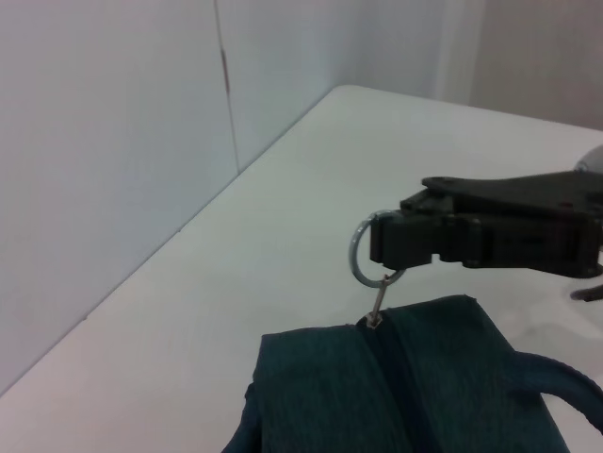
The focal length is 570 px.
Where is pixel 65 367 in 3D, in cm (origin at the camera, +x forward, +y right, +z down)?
(45.6, -18.1, 10.9)

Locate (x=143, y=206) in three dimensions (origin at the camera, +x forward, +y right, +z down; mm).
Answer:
(515, -136, -21)

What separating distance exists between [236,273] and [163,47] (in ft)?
0.670

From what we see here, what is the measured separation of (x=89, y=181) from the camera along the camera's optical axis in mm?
451

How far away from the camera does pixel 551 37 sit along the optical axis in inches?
50.77

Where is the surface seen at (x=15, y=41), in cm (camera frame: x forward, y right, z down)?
(35.8, -17.3, -11.6)

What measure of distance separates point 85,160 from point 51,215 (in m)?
0.048

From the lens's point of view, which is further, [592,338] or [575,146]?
[575,146]

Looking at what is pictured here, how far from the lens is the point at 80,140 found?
0.429m

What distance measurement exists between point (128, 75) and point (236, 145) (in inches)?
7.18

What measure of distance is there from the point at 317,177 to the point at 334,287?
170 mm

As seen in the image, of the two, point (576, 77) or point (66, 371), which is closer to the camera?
point (66, 371)

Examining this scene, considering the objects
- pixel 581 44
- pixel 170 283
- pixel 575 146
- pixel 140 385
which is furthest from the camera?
pixel 581 44

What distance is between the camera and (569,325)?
1.522 ft

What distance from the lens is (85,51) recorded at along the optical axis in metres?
0.407

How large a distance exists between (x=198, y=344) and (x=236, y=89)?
0.865ft

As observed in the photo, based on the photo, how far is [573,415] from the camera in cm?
40.4

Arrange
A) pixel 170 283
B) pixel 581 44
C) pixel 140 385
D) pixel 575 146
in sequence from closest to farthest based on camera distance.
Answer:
pixel 140 385
pixel 170 283
pixel 575 146
pixel 581 44

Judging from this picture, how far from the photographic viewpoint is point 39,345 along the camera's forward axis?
460mm

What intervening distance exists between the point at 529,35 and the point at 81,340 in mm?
1210

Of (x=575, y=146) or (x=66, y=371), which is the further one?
(x=575, y=146)

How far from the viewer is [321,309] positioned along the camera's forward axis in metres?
0.490

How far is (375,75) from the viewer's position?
0.900m
